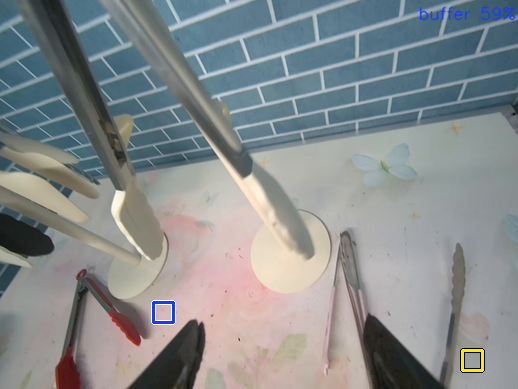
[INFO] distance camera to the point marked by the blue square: 40.0 cm
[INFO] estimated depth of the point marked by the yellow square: 22.5 cm
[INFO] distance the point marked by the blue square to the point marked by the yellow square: 45.2 cm
